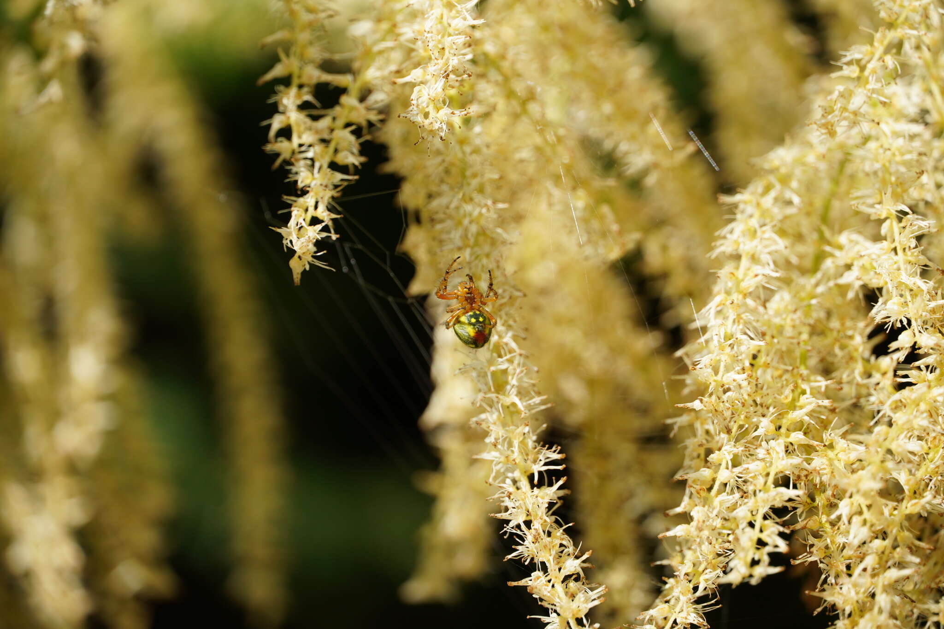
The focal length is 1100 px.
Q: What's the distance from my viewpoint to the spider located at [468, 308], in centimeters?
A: 12.5
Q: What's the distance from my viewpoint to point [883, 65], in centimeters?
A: 11.5
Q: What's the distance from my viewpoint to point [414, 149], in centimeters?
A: 12.3
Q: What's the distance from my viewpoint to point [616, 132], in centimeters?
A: 14.3
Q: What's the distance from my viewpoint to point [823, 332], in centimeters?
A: 12.6
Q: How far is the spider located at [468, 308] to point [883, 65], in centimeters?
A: 5.1
